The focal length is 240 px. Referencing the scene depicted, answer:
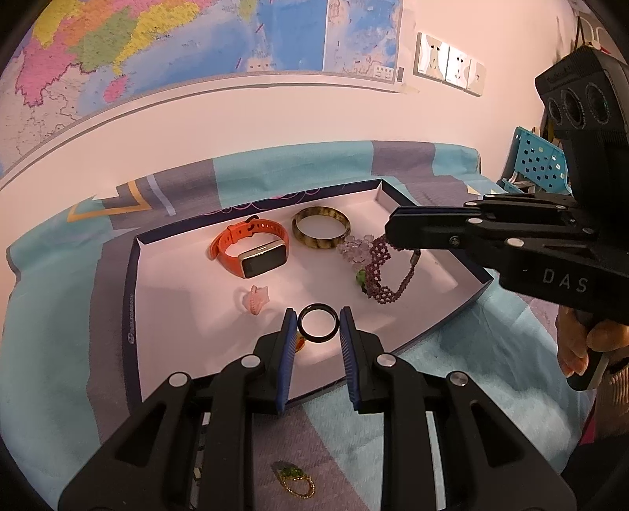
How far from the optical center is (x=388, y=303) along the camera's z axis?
19.5cm

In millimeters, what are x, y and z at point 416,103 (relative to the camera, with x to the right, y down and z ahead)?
(188, -282, 363)

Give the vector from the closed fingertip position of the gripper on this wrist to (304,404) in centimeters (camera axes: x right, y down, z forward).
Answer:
(-0.7, 6.3, 0.4)

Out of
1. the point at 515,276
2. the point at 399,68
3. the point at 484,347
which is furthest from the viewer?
the point at 399,68

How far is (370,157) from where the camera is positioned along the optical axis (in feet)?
1.244

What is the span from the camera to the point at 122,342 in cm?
11.6

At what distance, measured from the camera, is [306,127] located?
322 mm

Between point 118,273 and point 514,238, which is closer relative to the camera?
point 514,238

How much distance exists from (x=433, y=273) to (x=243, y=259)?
0.598 ft

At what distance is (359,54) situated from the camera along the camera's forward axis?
265 millimetres

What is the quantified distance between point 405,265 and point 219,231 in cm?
19.3

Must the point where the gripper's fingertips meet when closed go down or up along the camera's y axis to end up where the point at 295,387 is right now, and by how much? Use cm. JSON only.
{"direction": "down", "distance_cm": 5.3}

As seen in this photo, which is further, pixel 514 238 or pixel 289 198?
pixel 289 198

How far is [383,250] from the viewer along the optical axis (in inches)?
6.52

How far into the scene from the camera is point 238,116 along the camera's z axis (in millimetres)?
270

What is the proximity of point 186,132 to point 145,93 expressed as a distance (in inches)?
3.25

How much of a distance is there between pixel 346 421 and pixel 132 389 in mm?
139

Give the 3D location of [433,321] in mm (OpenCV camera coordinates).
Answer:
(100, 58, 184)

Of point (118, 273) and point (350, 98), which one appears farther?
point (350, 98)

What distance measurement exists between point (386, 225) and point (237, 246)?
0.156 meters

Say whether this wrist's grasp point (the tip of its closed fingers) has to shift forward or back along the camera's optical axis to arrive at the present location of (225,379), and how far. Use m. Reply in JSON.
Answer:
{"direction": "back", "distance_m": 0.064}

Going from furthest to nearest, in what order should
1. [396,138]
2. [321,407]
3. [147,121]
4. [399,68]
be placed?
[396,138] > [399,68] > [147,121] > [321,407]

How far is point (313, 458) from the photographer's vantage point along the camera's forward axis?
109 millimetres

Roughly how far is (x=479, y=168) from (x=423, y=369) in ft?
1.947

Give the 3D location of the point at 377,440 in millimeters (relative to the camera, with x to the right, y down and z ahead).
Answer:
(39, 120, 117)

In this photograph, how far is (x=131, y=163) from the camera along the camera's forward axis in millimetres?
234

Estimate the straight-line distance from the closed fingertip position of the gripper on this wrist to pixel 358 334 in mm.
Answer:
38
